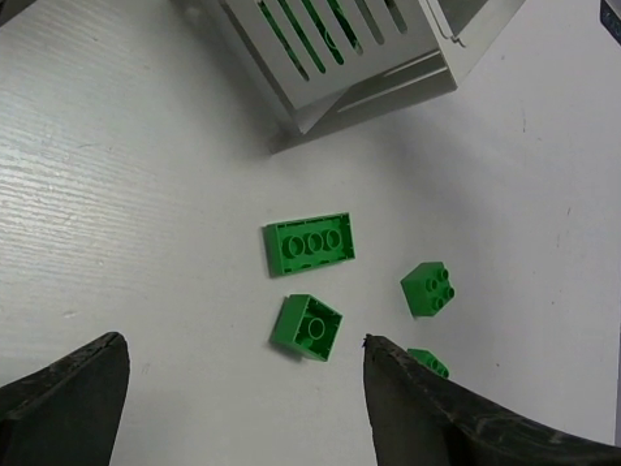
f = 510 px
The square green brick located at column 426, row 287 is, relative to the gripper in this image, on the right.
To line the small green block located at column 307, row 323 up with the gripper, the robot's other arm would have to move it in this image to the left.
